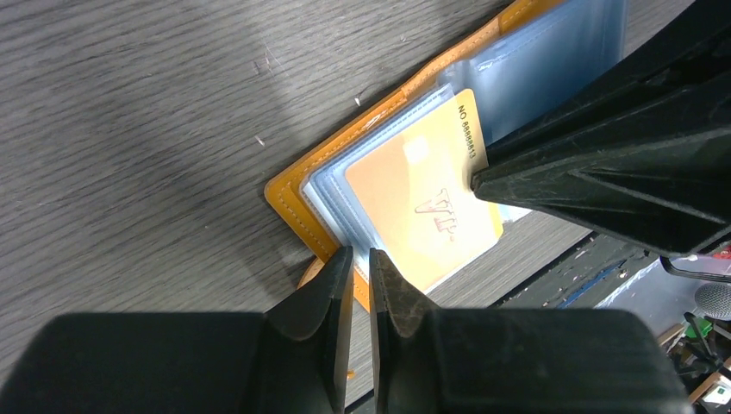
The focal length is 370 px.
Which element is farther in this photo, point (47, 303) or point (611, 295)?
point (611, 295)

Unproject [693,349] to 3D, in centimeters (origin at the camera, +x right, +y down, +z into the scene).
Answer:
(61.1, 26.4, 68.7)

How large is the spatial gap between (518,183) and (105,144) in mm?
134

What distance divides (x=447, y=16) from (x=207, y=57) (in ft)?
0.261

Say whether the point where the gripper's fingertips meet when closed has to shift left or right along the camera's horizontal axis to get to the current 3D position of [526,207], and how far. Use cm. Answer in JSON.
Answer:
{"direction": "right", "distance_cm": 6.9}

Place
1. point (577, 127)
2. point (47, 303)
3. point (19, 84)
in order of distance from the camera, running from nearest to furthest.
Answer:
point (19, 84)
point (47, 303)
point (577, 127)

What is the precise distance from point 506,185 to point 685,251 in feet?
0.221

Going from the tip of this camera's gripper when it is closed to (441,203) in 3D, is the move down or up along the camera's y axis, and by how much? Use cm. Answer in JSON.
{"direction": "up", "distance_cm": 2.0}

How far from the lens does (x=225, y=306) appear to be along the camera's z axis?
0.139 metres

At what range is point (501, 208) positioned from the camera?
176 millimetres

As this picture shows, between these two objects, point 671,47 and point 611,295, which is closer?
point 671,47

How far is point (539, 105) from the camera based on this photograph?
15.5 cm

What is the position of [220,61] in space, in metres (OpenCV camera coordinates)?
(-0.039, -0.039, 0.098)

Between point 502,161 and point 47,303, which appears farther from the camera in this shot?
point 502,161

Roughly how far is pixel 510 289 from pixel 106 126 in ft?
0.789

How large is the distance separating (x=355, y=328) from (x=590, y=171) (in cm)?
12.5

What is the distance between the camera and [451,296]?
0.218m

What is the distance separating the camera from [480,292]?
23.3 cm

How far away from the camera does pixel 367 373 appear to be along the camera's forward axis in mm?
213

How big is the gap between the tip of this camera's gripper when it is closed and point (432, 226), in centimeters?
3.4

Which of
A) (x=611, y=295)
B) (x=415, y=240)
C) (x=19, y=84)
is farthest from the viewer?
(x=611, y=295)

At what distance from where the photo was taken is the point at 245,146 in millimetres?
113

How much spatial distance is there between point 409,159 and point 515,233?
11.8 centimetres

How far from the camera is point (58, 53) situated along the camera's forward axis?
8.2cm

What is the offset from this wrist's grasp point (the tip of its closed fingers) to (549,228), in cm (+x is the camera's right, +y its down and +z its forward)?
(12.1, -0.5, 8.8)

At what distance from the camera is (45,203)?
0.309ft

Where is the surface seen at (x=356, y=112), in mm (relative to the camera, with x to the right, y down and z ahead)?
(-3, -32, 126)
